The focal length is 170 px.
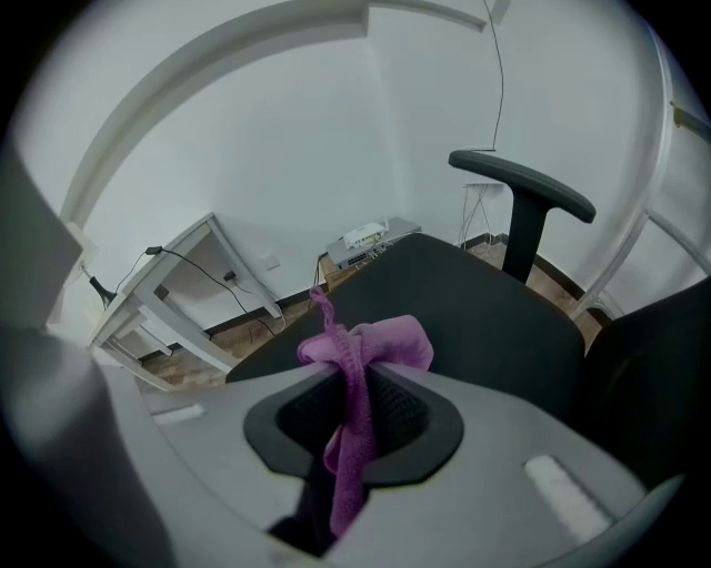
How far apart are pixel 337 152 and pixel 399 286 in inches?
27.51

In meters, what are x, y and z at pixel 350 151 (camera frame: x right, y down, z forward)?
(-0.038, -0.578, 0.645)

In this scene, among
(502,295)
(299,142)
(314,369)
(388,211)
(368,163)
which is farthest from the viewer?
(388,211)

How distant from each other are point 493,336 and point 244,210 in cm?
95.9

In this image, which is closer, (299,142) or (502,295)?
(502,295)

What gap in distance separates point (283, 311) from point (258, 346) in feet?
0.926

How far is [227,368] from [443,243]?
0.788 metres

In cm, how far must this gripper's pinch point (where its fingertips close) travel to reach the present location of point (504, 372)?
18.9

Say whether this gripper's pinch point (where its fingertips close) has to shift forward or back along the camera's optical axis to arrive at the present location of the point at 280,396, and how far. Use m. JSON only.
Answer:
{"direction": "back", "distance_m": 0.046}

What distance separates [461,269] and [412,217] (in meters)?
0.682

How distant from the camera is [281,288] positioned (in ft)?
3.241

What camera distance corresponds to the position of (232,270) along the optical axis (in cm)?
81.7

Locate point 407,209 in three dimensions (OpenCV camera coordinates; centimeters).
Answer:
(25.7, -37.6, 83.6)

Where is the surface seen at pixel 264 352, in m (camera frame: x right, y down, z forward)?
(-0.160, 0.124, 0.251)

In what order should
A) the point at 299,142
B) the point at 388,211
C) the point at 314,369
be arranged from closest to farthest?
the point at 314,369 → the point at 299,142 → the point at 388,211

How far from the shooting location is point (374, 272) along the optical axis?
12.76 inches

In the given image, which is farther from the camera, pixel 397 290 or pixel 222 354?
pixel 222 354

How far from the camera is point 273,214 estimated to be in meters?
0.727

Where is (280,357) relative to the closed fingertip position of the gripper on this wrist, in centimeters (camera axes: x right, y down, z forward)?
(-11.7, 7.1, 13.1)

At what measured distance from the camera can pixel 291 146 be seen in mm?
573

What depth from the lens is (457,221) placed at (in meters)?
0.914

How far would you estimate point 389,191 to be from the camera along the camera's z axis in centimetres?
79.7

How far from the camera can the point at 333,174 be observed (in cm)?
69.3

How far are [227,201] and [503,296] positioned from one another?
1.010 metres

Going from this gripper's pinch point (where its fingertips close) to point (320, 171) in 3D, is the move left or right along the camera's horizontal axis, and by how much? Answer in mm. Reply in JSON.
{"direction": "left", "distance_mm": 166}

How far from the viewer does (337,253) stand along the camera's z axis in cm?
73.1

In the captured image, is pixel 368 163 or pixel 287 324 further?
pixel 287 324
